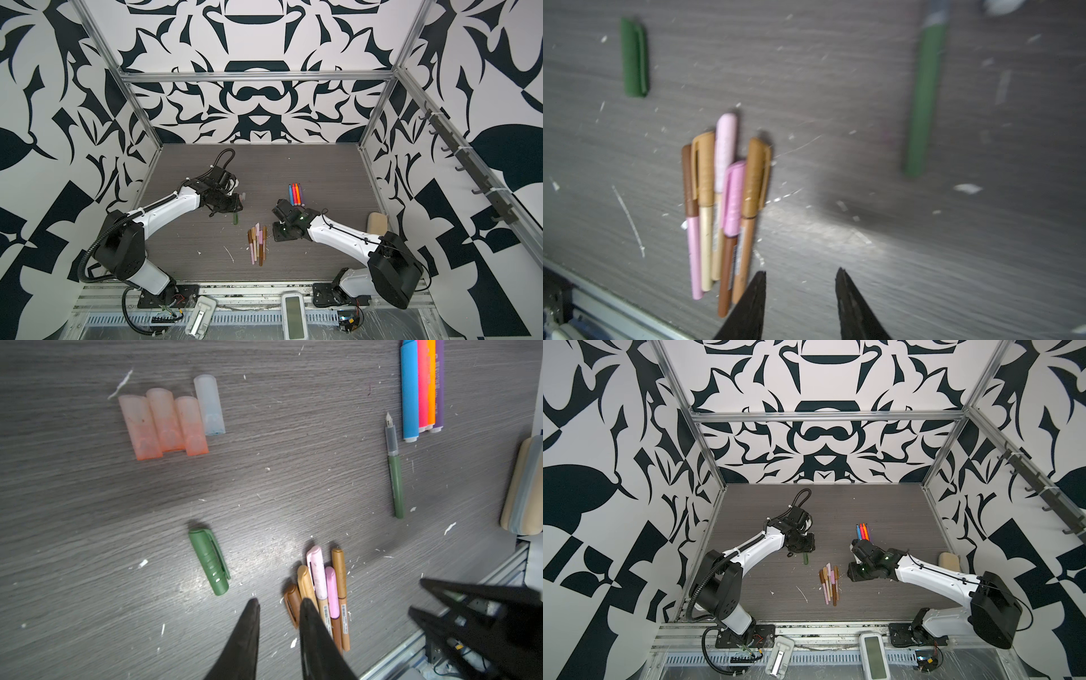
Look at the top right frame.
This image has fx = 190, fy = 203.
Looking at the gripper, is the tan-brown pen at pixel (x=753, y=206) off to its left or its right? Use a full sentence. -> With the gripper as reference, the tan-brown pen at pixel (x=753, y=206) sits to the left.
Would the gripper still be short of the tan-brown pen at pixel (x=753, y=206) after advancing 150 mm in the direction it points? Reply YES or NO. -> NO.
